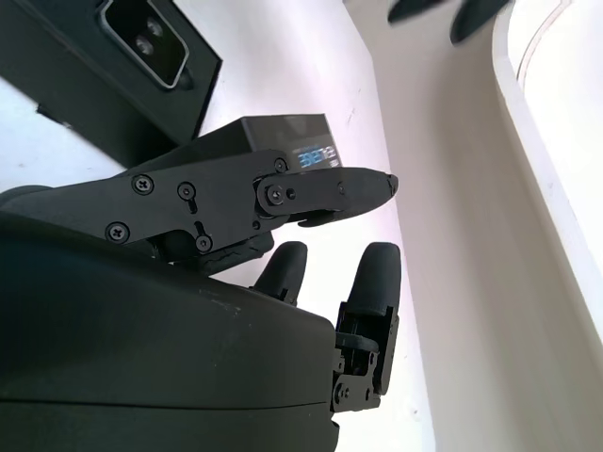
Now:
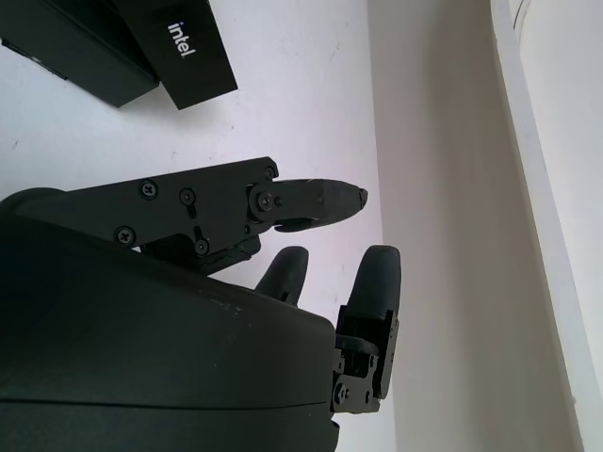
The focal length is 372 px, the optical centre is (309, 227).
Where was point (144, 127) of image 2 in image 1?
hidden
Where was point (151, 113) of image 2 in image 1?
hidden
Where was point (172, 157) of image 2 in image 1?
hidden
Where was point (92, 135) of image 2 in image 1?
hidden
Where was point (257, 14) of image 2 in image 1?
[271, 89]
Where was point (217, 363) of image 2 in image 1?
on the gripper
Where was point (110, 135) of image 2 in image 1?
hidden
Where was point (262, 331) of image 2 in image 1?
on the gripper
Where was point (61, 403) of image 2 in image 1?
on the gripper
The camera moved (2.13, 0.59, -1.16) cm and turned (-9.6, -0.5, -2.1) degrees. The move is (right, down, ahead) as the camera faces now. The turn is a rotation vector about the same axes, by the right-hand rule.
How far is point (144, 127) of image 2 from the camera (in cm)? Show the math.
Same point in image 1: hidden, so can't triangulate
Estimated depth ~ 22.0 cm
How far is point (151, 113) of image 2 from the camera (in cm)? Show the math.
Same point in image 1: hidden, so can't triangulate
Estimated depth ~ 22.5 cm
